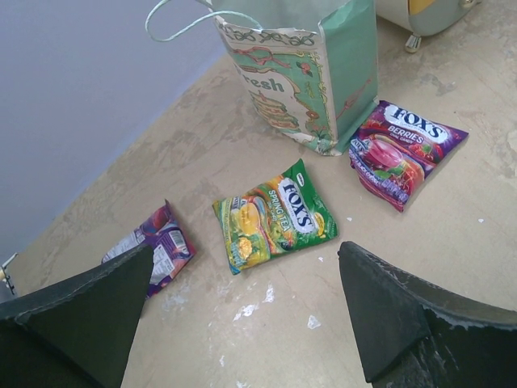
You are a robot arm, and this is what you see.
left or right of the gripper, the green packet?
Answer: right
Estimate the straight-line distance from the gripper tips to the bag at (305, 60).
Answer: about 26.3 cm
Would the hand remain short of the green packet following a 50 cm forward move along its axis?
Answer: no
